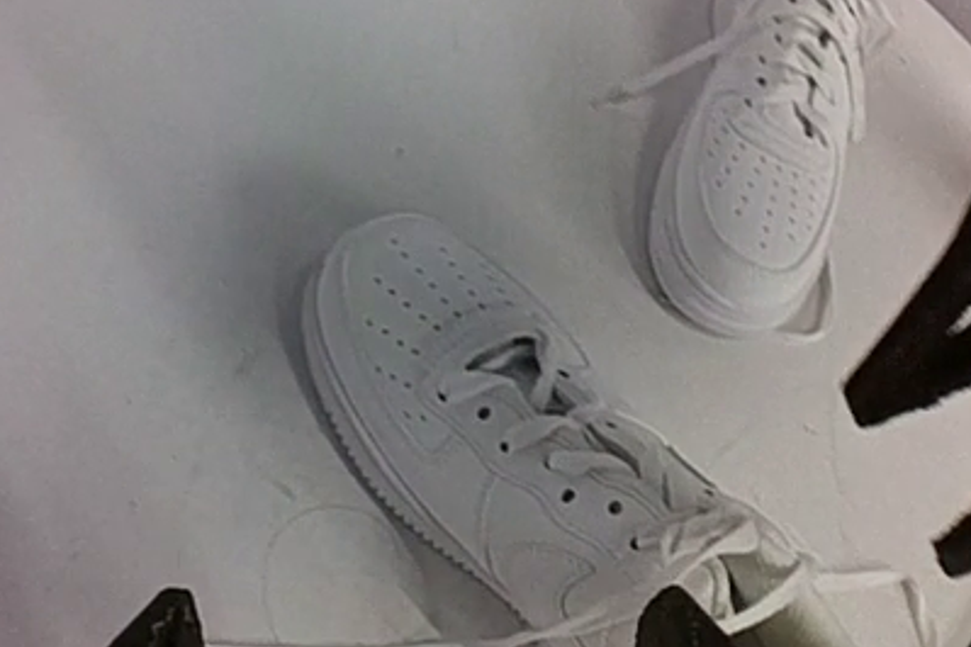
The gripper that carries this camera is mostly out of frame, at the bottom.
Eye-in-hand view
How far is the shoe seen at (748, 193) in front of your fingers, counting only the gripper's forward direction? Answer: 10.2 in
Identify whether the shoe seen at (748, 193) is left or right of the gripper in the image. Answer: Right
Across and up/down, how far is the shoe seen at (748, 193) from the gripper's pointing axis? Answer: Right by 5.5 in, down by 2.4 in
